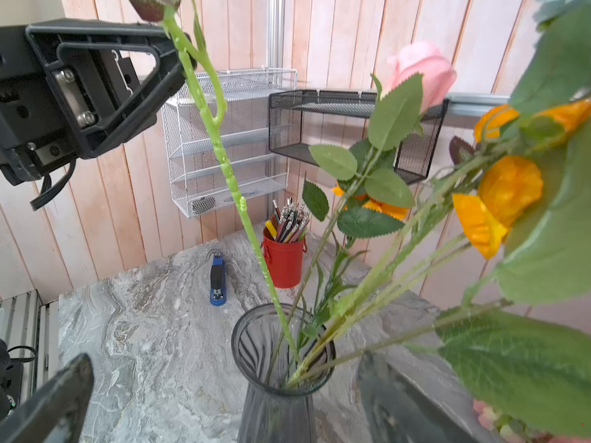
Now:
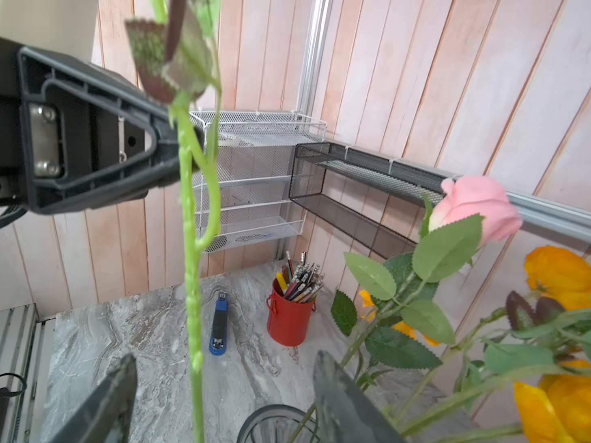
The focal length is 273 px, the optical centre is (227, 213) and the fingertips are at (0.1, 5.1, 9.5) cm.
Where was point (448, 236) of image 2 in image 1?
[394, 101]
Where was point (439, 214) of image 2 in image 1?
[387, 87]
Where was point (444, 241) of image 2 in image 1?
[392, 107]
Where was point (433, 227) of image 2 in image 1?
[382, 97]
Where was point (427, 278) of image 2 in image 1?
[382, 147]
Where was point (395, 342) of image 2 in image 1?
[364, 218]
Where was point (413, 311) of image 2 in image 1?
[375, 183]
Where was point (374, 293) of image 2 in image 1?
[340, 176]
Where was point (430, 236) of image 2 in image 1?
[380, 105]
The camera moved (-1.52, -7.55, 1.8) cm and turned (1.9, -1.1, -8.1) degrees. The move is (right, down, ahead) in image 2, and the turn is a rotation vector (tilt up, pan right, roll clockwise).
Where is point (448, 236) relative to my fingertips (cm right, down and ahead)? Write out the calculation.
Same point in image 1: (394, 101)
Lens distortion: small, but non-square pixels can throw off triangulation
Depth ≈ 20.7 cm
Right of the camera ≈ 16.9 cm
Down from the camera ≈ 1.6 cm
From the fingertips = (right, down, depth) - fingertips = (16.9, 1.6, 20.7) - (0.1, 5.1, 9.5) = (16.8, -3.5, 11.2) cm
If I closed now, would that point be between the fingertips? no
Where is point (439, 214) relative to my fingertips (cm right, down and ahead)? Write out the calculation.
Same point in image 1: (387, 87)
Lens distortion: small, but non-square pixels can throw off triangulation
Depth ≈ 22.1 cm
Right of the camera = (x - centre x) × depth / focal length = (439 - 227) × 22.1 / 273 = 17.2 cm
Down from the camera = (y - centre y) × depth / focal length = (214 - 213) × 22.1 / 273 = 0.1 cm
From the fingertips = (right, down, depth) - fingertips = (17.2, 0.1, 22.1) - (0.1, 5.1, 9.5) = (17.1, -5.0, 12.6) cm
If I closed now, would that point be between the fingertips? no
